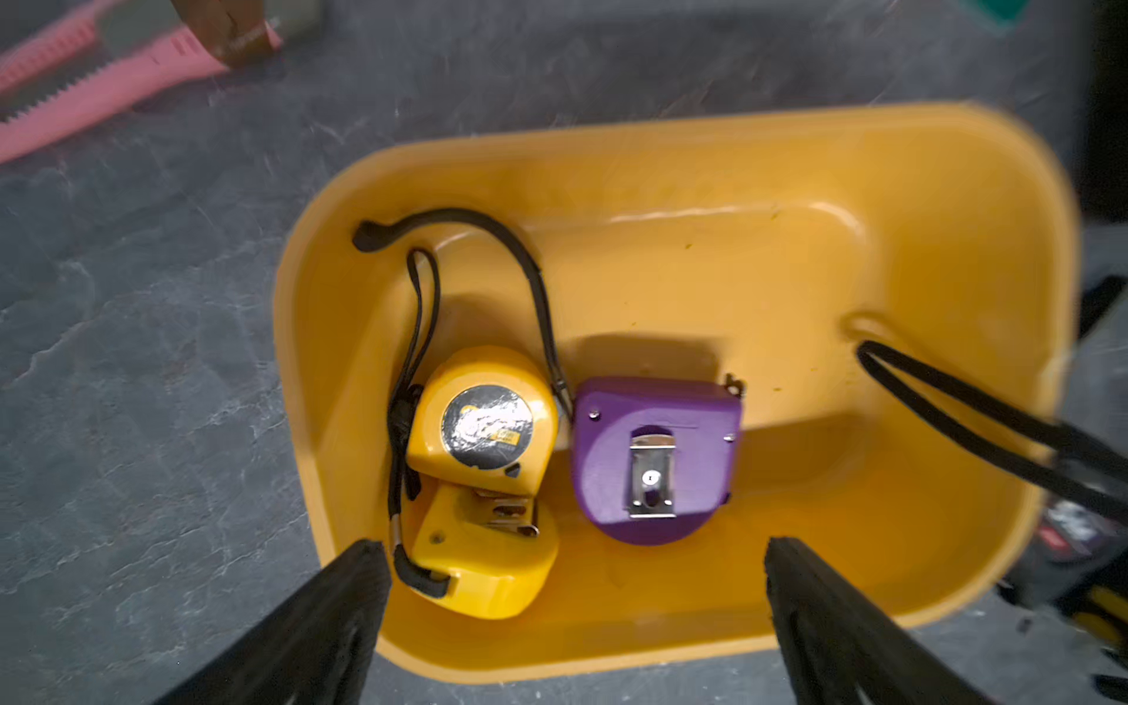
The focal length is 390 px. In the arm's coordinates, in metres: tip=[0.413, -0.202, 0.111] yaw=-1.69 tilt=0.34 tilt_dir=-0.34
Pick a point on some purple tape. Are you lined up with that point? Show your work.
Purple tape: at (653, 457)
Going straight down, the gripper lands at: (553, 448)
Offset right in the image ≈ 0.042 m
Offset up in the image ≈ -0.003 m
Image right, in the arm's axes = (cos(yaw), sin(yaw)) = (cos(-1.69), sin(-1.69)) = (-0.119, -0.993)
Image up, in the arm's axes = (-sin(yaw), cos(yaw)) = (0.993, -0.119)
Move = offset right × image right + offset up × image up = 0.042 × (-0.119, -0.993) + (-0.003) × (0.993, -0.119) = (-0.008, -0.041) m
Target = tip + move = (0.413, -0.202) + (-0.008, -0.041) = (0.405, -0.243) m
Distance to move = √((-0.008)² + (-0.041)²) = 0.042 m
Lined up (within 0.02 m)? 0.042 ≥ 0.02, so no
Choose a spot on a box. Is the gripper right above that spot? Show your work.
Box: at (793, 275)
Going straight down, the gripper lands at: (553, 448)
Offset right in the image ≈ 0.116 m
Offset up in the image ≈ 0.067 m
Image right, in the arm's axes = (cos(yaw), sin(yaw)) = (cos(-1.69), sin(-1.69)) = (-0.119, -0.993)
Image up, in the arm's axes = (-sin(yaw), cos(yaw)) = (0.993, -0.119)
Move = offset right × image right + offset up × image up = 0.116 × (-0.119, -0.993) + 0.067 × (0.993, -0.119) = (0.053, -0.123) m
Target = tip + move = (0.413, -0.202) + (0.053, -0.123) = (0.466, -0.325) m
Distance to move = √(0.053² + (-0.123)²) = 0.134 m
Lined up (within 0.02 m)? 0.134 ≥ 0.02, so no
